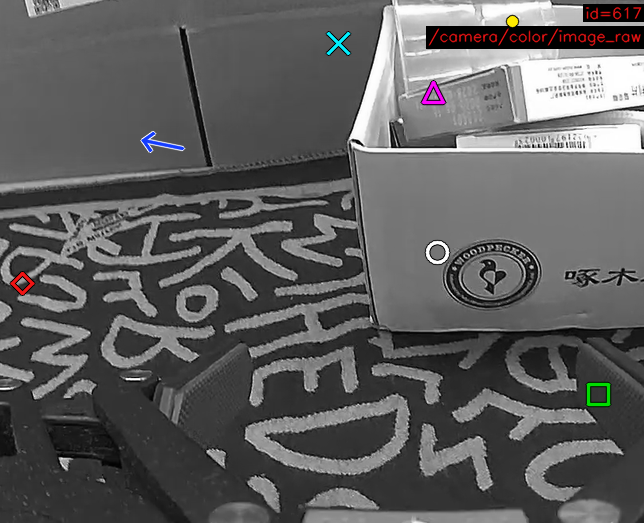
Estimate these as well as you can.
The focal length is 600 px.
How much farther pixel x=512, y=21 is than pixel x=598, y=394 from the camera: 179 millimeters.
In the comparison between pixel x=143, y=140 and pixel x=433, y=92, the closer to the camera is pixel x=433, y=92.
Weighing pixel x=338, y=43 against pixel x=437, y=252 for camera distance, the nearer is pixel x=437, y=252.
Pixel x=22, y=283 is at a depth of 286 millimeters.
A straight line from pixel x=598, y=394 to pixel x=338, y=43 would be 265 millimeters long.
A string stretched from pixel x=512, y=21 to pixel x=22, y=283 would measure 299 millimeters.
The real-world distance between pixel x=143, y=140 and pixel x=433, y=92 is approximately 223 millimeters.
